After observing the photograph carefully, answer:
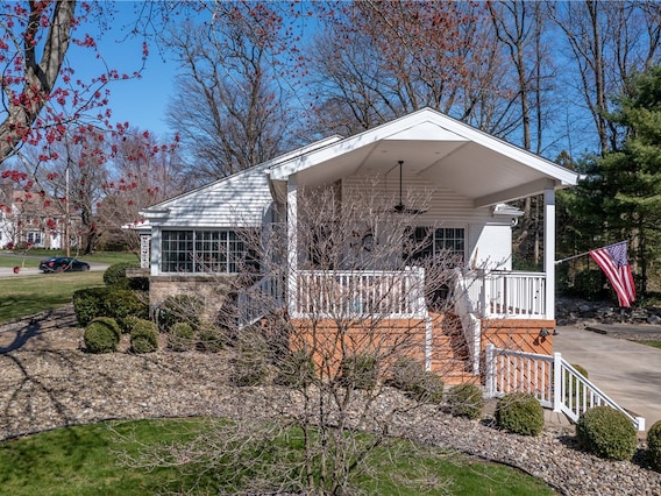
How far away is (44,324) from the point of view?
42.0ft

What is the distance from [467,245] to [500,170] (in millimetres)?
3271

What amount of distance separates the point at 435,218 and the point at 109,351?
7.98 m

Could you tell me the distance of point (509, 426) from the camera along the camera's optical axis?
630 centimetres

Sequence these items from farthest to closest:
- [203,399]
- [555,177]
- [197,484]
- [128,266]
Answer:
[128,266], [555,177], [203,399], [197,484]

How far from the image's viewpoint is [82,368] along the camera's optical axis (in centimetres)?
816

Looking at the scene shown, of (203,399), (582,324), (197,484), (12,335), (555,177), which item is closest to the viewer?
(197,484)

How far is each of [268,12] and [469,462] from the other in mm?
6460

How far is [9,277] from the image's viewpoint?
89.5 ft

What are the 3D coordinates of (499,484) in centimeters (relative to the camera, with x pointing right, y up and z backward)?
(166, -232, -488)

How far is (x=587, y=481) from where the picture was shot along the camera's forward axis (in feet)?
16.9

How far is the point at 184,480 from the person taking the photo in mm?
4585

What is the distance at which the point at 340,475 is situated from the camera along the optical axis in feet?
12.0

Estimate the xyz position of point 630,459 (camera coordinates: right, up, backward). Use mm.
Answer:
(3381, -2384, -5660)

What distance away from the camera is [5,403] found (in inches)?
254

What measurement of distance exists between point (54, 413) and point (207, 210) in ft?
26.0

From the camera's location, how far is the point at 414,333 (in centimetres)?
384

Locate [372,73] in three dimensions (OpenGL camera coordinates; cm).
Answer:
(205, 844, -2403)

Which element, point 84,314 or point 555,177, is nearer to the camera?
point 555,177

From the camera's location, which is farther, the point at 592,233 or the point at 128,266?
the point at 128,266

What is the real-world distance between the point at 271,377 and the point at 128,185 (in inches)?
126

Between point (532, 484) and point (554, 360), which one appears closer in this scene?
point (532, 484)

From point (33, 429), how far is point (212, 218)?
8204 mm
